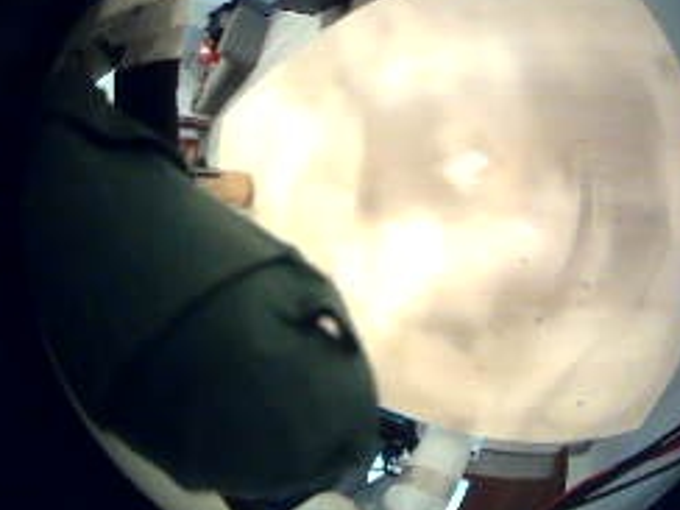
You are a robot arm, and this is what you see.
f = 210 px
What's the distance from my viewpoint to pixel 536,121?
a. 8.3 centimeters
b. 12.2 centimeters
b. 12.2 centimeters
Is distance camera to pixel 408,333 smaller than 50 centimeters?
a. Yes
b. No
a. Yes
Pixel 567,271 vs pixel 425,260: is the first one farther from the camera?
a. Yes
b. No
b. No
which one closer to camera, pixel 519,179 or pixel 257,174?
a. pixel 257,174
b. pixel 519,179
b. pixel 519,179
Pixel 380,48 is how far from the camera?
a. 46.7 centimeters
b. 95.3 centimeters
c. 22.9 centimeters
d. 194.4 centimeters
c. 22.9 centimeters
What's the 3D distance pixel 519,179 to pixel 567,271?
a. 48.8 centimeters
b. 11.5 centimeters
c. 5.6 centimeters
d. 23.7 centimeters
b. 11.5 centimeters
